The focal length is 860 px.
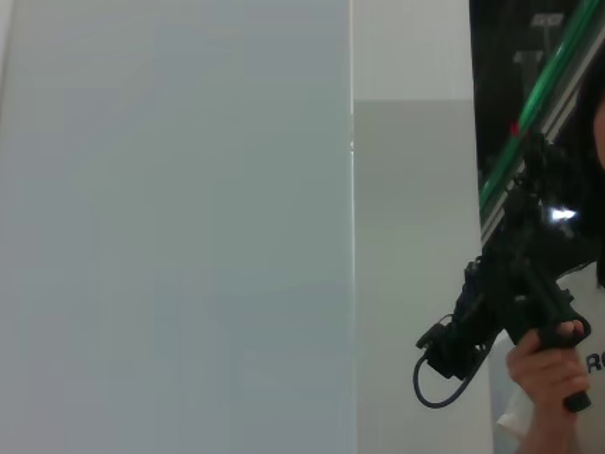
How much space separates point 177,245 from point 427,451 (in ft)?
3.587

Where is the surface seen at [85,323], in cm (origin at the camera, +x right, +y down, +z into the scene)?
(-21.1, 9.4, 82.5)

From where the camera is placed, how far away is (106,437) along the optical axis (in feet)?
2.591

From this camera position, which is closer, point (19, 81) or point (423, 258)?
point (19, 81)

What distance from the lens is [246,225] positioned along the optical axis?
85.5 centimetres

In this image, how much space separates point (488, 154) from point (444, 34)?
10.619ft

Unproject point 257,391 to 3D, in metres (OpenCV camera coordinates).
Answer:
(-0.042, 0.154, 0.802)

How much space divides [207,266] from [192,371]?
0.104 metres

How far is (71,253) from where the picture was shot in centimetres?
84.8

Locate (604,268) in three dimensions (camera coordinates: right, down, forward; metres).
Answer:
(0.361, 0.050, 1.074)

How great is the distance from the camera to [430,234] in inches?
75.34

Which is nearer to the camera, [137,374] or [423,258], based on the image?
[137,374]

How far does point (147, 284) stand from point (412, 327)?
1096 millimetres

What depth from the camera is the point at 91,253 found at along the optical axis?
0.848 metres

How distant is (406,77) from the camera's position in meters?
2.038

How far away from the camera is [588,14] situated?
3.611 metres

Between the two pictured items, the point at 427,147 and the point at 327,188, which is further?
the point at 427,147

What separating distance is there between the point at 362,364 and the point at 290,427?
1.061 meters

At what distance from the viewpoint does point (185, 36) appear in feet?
3.031

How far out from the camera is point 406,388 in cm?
181.6

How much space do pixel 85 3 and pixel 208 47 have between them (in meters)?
0.149
